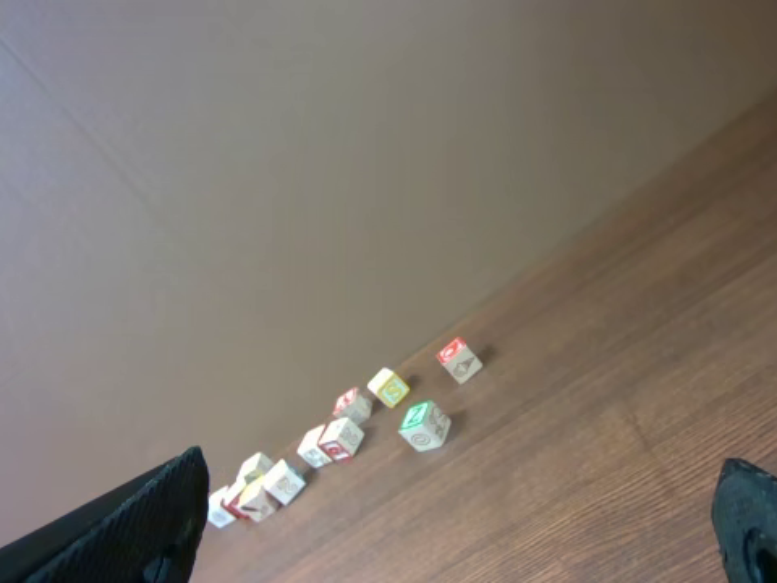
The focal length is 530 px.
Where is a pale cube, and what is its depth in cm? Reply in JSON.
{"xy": [342, 436], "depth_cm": 54.0}
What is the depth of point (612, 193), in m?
0.608
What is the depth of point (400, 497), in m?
0.435
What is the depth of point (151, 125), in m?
0.531
